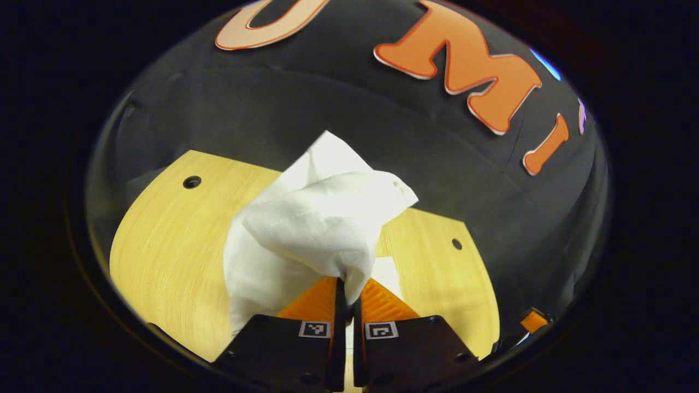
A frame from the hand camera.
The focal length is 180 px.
Operator: The surface at [431, 154]: less than 570 millimetres from camera? (yes/no)
Robot: Yes.
Operator: Does the camera see the surface at [324, 124] at a greater distance than the surface at [387, 98]? (yes/no)
Robot: Yes.
Operator: How far from the surface at [412, 136] is the surface at [324, 124] in millimetres? A rough figure will do. Reply in plain English.
Robot: 193 millimetres
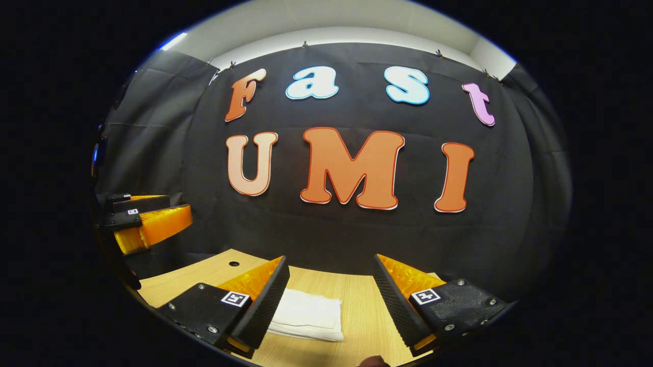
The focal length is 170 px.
Operator: The surface at [214, 191]: less than 300 millimetres from camera? (yes/no)
Robot: No.
Operator: Does the camera see the surface at [369, 182] at a greater distance than the surface at [273, 246]? (yes/no)
Robot: No.
Operator: How far from the surface at [430, 237] is the surface at [461, 244] in millimetres? A rough figure will do. Reply in plain English.
Robot: 166 millimetres
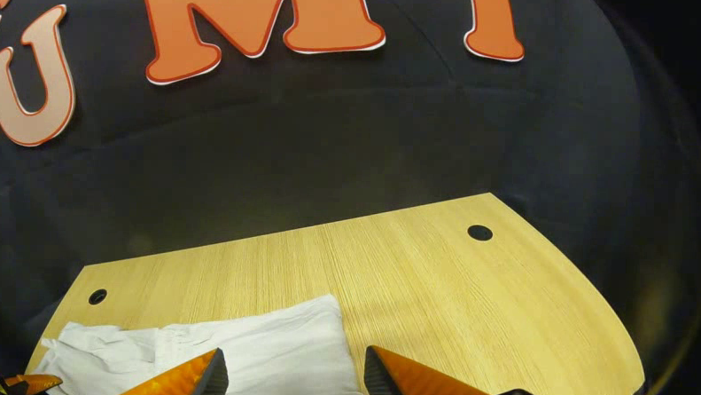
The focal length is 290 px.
Operator: The surface at [102, 57]: less than 100 millimetres from camera? (yes/no)
Robot: No.
Operator: Does the camera see the surface at [89, 66] at a greater distance than the surface at [66, 232]? (yes/no)
Robot: No.
Operator: How far from the surface at [487, 185] is the surface at [102, 57] in millimetres? A rough figure will do. Reply in plain English.
Robot: 839 millimetres
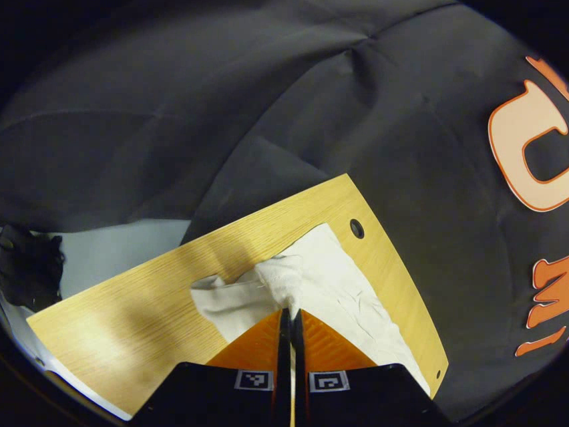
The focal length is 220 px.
Operator: The surface at [352, 256]: less than 260 millimetres from camera? (yes/no)
Robot: No.
Operator: Does the camera see the surface at [139, 148] at a greater distance than the surface at [308, 168]? (yes/no)
Robot: No.
Operator: How far from the surface at [335, 217] is the surface at [399, 160] in millimetres? A rough figure will do. Reply in plain English.
Robot: 249 millimetres
